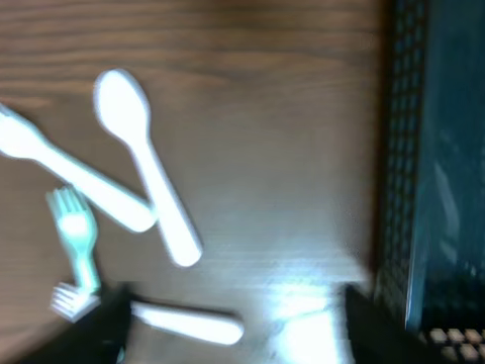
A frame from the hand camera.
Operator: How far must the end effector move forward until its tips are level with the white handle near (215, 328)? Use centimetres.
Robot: 12.0 centimetres.
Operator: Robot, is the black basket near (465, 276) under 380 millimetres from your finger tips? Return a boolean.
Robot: True
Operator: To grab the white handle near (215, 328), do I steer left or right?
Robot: Left.
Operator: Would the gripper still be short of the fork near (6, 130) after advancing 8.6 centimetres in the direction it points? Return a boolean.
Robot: True
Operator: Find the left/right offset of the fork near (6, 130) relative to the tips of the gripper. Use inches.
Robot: Left 6.9 inches.
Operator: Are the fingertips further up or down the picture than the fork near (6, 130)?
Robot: Down.
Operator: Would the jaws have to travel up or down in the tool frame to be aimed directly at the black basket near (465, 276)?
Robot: Down.
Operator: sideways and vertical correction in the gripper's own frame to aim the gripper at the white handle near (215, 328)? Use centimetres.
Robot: Left 1.4 centimetres / down 15.6 centimetres.
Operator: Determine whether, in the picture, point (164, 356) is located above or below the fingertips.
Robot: Below.
